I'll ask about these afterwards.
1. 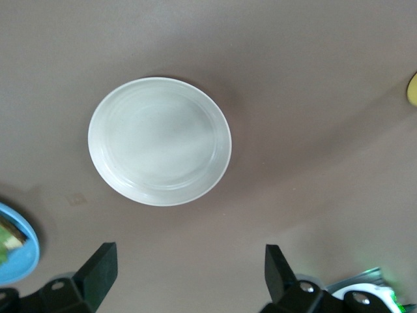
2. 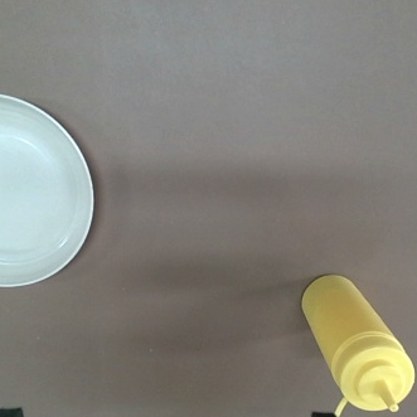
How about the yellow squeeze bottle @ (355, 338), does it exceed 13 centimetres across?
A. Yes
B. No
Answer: B.
